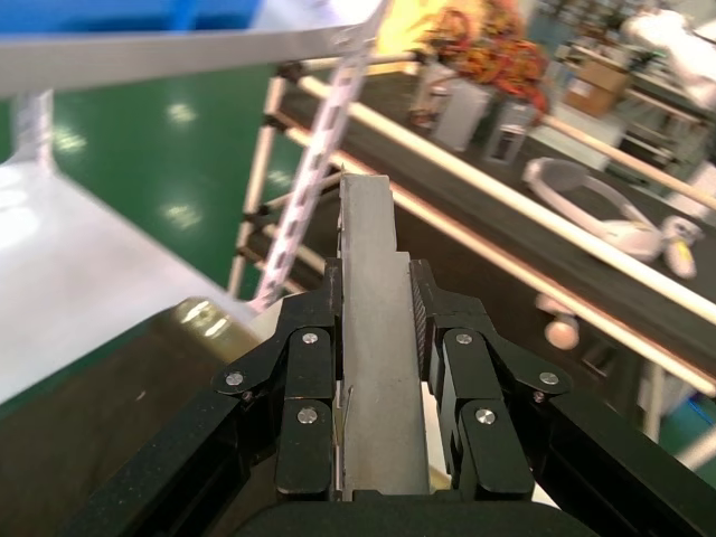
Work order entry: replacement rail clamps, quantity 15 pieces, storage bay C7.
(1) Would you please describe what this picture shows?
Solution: A black robotic gripper holds a grey rectangular bar upright in a workshop with a green floor, a dark shelf with pale rails, and a blurred jumble of orange and red items in the background.
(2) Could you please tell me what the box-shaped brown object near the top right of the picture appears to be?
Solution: It appears to be a cardboard box.
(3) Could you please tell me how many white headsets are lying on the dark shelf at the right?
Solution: One headset.
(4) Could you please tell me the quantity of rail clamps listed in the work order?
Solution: The work order lists 15 pieces.
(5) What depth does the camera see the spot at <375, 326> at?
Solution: 15.1 cm
